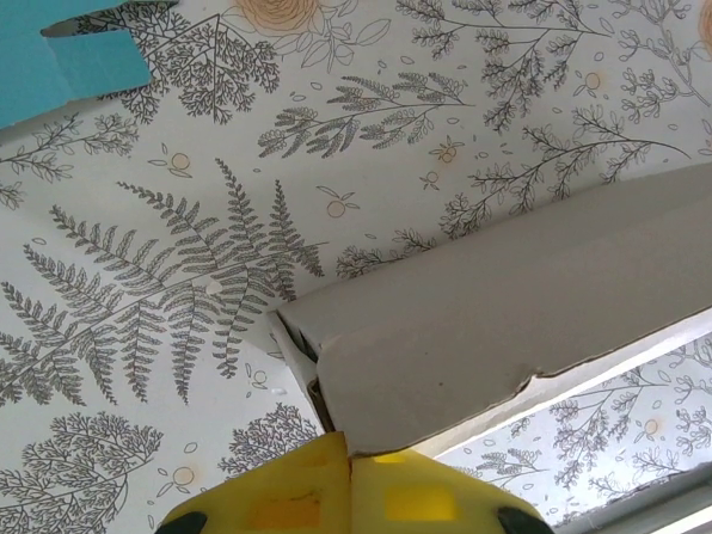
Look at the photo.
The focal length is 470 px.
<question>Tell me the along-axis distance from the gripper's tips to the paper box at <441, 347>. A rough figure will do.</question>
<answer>14 millimetres</answer>
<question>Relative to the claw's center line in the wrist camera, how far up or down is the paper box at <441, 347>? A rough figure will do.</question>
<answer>up 18 millimetres</answer>
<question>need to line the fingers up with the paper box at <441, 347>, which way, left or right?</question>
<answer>right</answer>
